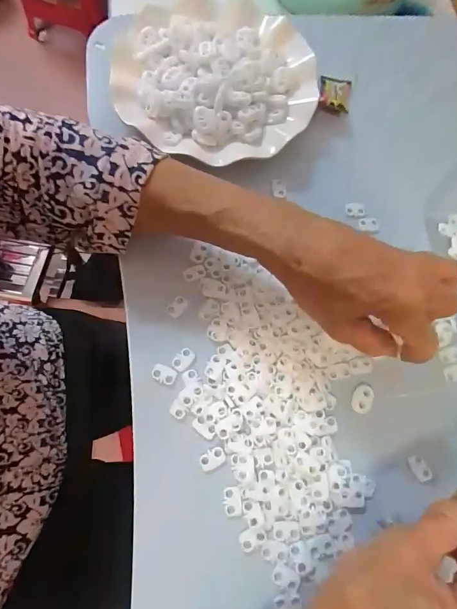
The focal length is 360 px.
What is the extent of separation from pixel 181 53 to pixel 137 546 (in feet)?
1.342

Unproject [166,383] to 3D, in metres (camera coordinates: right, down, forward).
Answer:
(-0.047, 0.059, 0.272)

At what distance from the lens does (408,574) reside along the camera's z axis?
7.09 inches

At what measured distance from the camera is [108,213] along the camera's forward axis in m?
0.256

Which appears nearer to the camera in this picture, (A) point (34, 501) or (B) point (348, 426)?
(B) point (348, 426)

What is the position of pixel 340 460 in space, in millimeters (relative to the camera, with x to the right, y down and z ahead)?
(82, 114, 262)

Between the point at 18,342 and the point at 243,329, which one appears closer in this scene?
the point at 243,329

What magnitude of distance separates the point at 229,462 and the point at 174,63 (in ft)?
1.158

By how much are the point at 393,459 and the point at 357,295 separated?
143 millimetres

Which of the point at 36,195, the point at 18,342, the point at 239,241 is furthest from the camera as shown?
the point at 18,342

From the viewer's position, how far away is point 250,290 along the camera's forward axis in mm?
297

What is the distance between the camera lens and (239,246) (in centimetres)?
24.2

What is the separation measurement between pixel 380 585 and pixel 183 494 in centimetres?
12.9

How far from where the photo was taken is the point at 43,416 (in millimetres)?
360

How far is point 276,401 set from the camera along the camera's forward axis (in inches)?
10.58

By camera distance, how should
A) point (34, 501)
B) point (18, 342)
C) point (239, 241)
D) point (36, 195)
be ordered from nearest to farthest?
point (239, 241), point (36, 195), point (34, 501), point (18, 342)

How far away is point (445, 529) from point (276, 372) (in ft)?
0.438

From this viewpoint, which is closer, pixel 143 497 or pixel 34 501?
pixel 143 497

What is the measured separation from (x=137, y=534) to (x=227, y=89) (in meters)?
0.359

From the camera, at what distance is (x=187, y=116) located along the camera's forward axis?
0.323 meters

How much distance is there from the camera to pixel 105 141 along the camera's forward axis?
0.249 m

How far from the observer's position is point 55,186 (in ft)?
0.834

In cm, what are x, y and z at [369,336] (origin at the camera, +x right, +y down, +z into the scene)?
(9.4, 2.1, 24.1)
